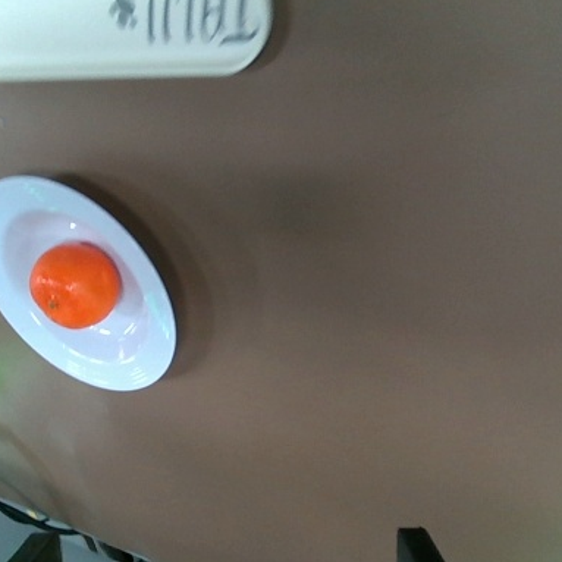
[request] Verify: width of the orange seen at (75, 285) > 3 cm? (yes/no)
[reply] yes
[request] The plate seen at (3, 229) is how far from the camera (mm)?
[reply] 504 mm
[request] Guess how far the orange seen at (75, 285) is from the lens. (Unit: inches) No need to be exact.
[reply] 19 in
